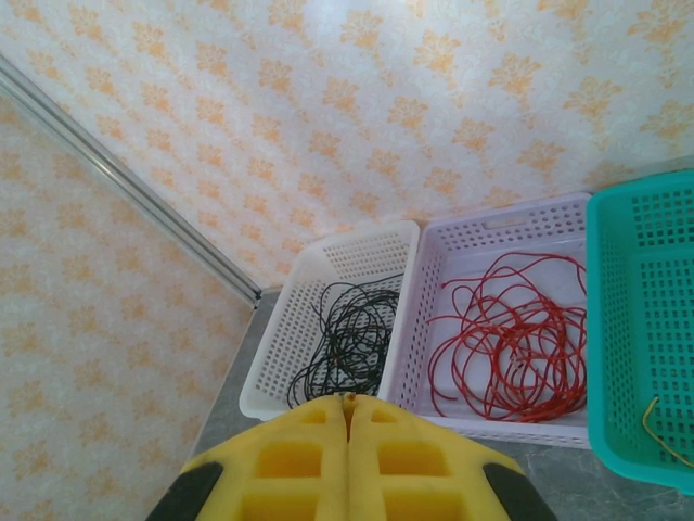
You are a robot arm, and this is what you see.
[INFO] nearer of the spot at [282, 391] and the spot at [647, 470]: The spot at [647, 470]
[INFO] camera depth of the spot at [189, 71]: 61.5 cm
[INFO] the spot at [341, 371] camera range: 71.2 cm
